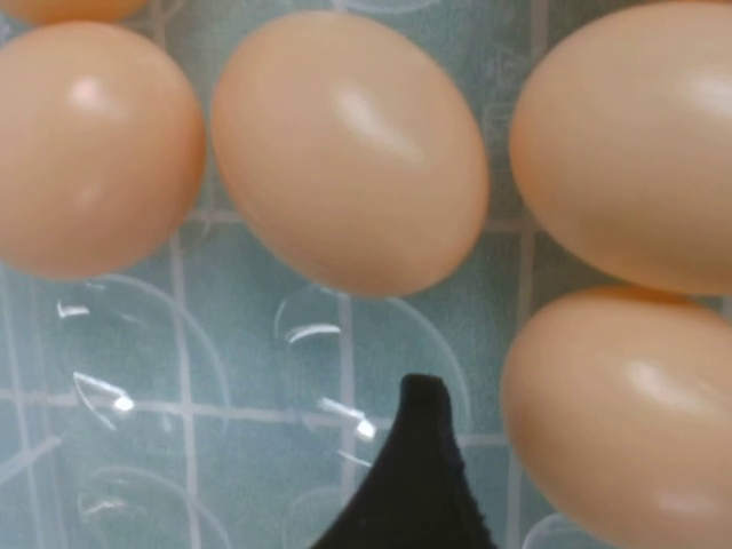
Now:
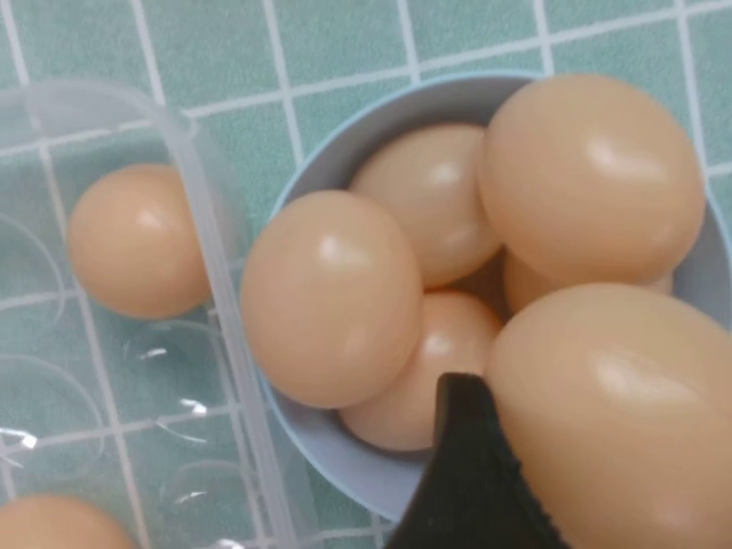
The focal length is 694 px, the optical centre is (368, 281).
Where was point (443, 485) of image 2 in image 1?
on the gripper
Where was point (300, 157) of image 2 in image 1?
out of view
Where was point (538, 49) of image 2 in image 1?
out of view
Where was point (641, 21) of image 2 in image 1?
out of view
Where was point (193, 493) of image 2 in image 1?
out of view
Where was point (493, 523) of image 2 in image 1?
on the gripper
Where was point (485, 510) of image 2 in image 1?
on the gripper
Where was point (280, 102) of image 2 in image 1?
out of view
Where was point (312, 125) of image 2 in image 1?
out of view
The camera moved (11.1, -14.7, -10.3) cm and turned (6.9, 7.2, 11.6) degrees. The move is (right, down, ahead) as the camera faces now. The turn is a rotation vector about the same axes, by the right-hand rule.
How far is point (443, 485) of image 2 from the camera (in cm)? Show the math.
Match in image 1: it moves with the camera, so can't triangulate
Depth by eye ≈ 7.8 cm
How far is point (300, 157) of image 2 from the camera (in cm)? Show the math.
Match in image 1: out of view, so can't triangulate
Depth by eye ≈ 23.2 cm
